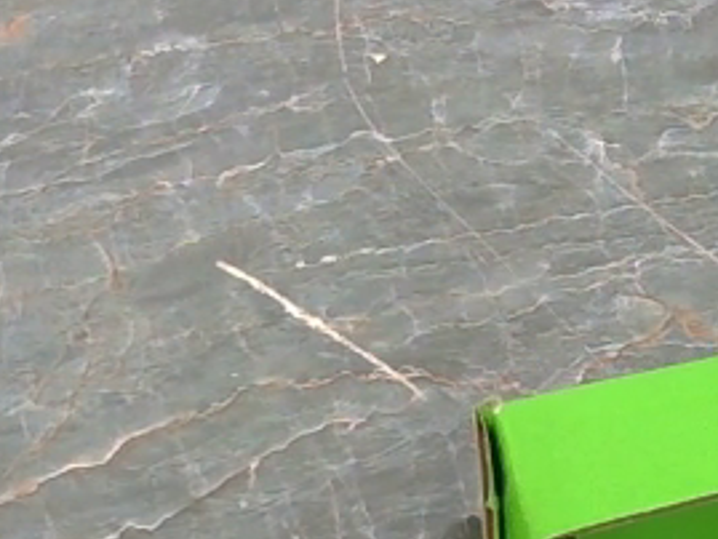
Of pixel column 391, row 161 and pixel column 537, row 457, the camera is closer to pixel column 537, row 457.
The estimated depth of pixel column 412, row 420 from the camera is 22.9 cm.
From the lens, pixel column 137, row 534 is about 22.2 cm away.
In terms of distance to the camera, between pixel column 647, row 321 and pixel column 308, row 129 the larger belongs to pixel column 308, row 129.
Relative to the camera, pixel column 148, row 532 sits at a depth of 22.2 cm.
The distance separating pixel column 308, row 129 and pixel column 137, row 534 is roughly 12.7 cm.
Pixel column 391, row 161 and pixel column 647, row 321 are 8.6 cm apart.
